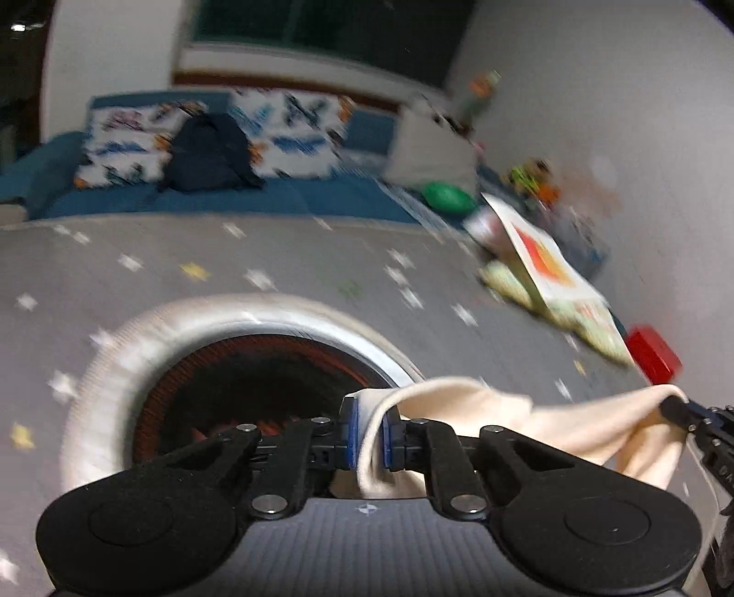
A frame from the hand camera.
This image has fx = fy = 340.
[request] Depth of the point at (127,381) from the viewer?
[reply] About 22.1 centimeters
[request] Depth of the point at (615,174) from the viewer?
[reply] About 129.3 centimeters
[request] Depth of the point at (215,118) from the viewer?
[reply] About 113.2 centimeters
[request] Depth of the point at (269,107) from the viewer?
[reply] About 133.5 centimeters
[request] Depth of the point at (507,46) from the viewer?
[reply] About 168.8 centimeters
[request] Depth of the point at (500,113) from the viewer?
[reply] About 190.5 centimeters
